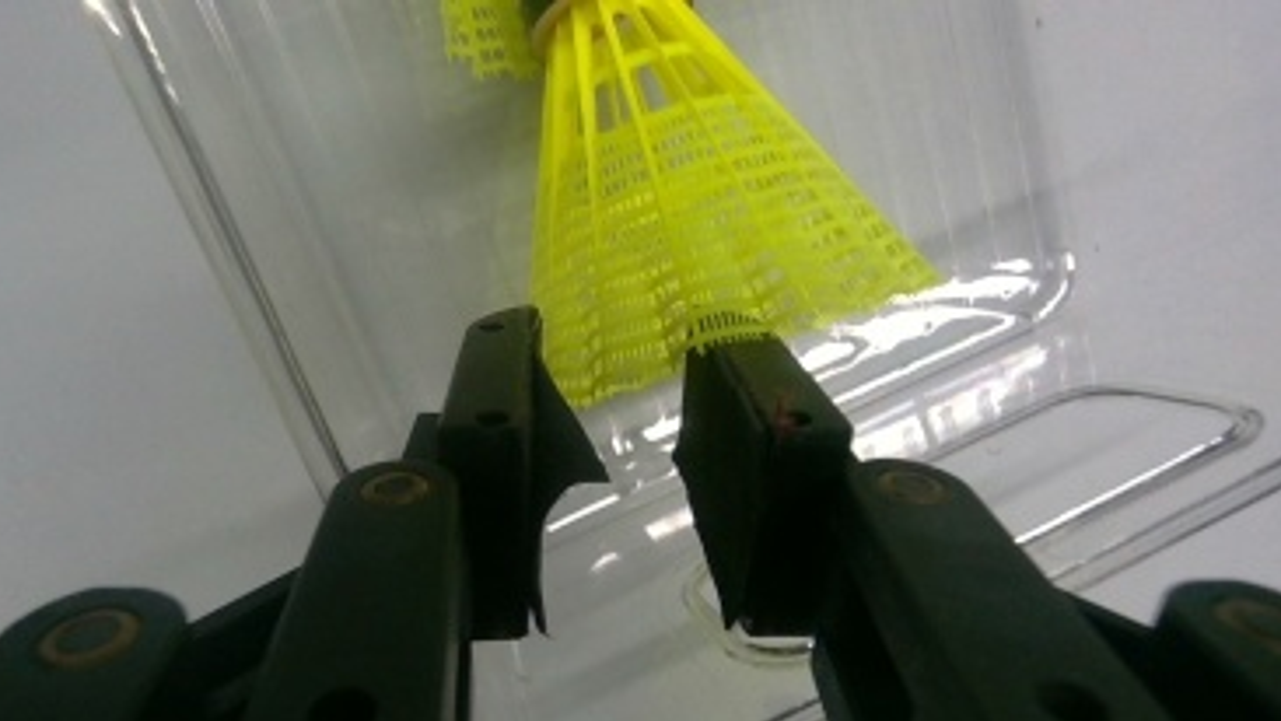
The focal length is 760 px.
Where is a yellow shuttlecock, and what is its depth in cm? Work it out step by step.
Position in the image: (488, 43)
Endpoints: (446, 38), (526, 38)
Size in pixels = 526 - 446 = 80 px
True size ≈ 1.3 cm
Depth = focal length × true size / size in pixels = 760 × 1.3 / 80 = 12.3 cm
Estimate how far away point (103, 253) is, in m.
0.126
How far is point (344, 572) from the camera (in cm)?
6.5
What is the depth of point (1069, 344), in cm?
17.6
